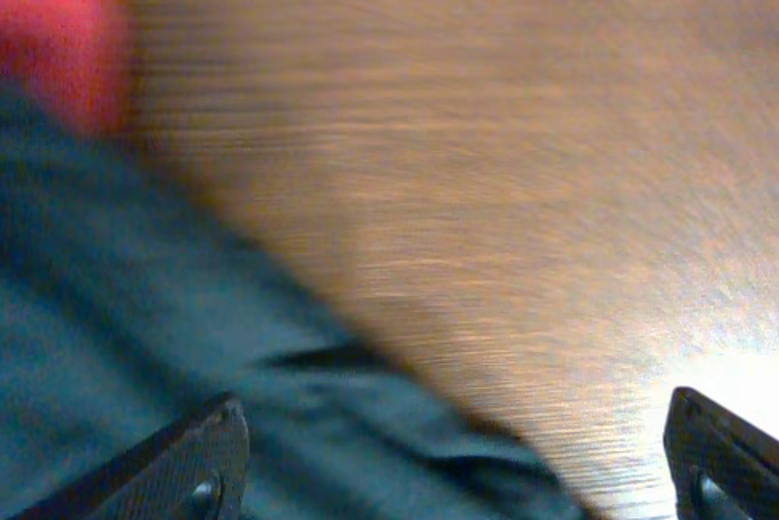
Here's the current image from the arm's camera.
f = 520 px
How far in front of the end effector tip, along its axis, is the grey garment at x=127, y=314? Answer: approx. 6.2cm
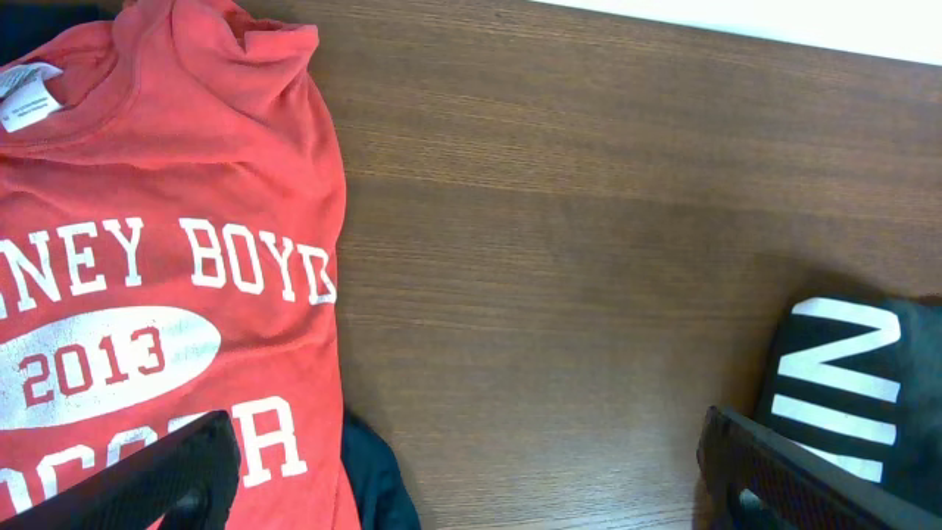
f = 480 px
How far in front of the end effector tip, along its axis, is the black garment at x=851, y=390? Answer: approx. 19.4cm
